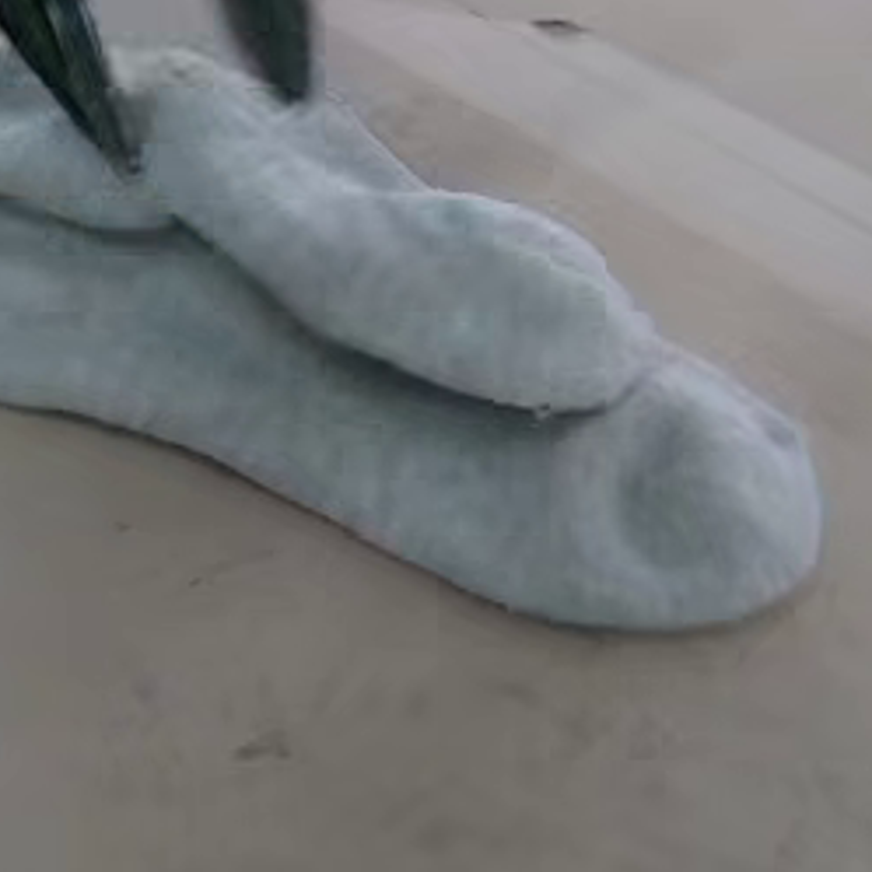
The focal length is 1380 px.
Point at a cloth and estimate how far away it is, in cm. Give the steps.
Location: (407, 355)
Edge pixels: (290, 496), (416, 180)
Size in pixels = √((416 - 290)² + (496 - 180)²) = 340 px
Actual size ≈ 6.6 cm
Depth = focal length × actual size / size in pixels = 1380 × 6.6 / 340 = 26.8 cm
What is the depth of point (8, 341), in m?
0.273
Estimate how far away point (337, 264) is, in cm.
25.6
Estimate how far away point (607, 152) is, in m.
0.348
